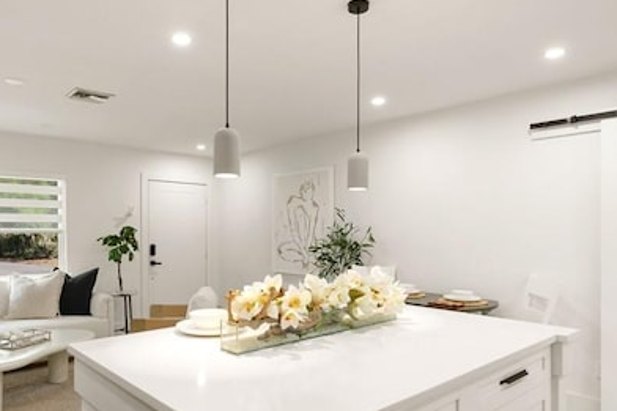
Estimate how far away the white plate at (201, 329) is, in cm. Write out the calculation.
Opposite edges: (175, 326), (221, 332)
Actual size ≈ 19.0 cm
Size in the image = √((221 − 175)² + (332 − 326)²) = 46 px
Focal length ≈ 450 px
Depth = focal length × actual size / size in the image = 450 × 19.0 / 46 = 185.9 cm
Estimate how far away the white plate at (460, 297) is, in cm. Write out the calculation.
Opposite edges: (443, 296), (480, 296)
Actual size ≈ 30.5 cm
Size in the image = 480 − 443 = 37 px
Depth = focal length × actual size / size in the image = 450 × 30.5 / 37 = 370.9 cm
